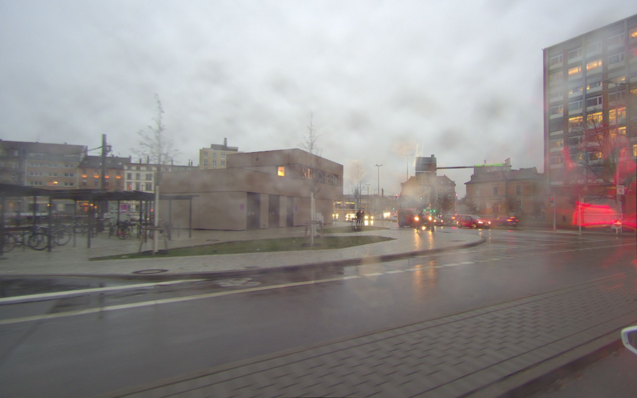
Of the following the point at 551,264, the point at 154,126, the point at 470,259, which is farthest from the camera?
the point at 154,126

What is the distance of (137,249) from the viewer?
1234 centimetres

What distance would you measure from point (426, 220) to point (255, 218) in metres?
17.9

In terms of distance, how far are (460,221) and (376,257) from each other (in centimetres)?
3154

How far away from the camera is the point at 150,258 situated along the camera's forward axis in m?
10.4

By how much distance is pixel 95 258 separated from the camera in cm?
1042

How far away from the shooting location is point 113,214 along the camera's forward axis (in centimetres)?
2442

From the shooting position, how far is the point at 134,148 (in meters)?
12.5

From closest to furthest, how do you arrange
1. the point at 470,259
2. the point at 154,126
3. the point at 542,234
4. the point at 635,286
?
the point at 635,286, the point at 470,259, the point at 154,126, the point at 542,234

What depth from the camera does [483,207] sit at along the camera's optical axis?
197ft

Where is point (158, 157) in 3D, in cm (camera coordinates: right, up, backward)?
(-622, 161, -1248)

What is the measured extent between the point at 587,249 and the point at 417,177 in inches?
580

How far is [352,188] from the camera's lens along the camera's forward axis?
27827 mm

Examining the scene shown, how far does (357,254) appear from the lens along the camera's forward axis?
10232 mm

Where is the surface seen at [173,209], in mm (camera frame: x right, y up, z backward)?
(-12154, -640, -26916)

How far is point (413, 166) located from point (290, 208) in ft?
39.8

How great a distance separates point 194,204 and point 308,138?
15.0 m

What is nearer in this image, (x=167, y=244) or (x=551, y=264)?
(x=551, y=264)

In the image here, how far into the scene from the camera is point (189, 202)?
86.1 ft

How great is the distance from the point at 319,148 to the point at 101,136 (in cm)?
1935

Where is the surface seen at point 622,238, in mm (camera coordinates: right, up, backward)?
(23295, -2786, -25199)

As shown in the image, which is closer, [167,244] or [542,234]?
[167,244]
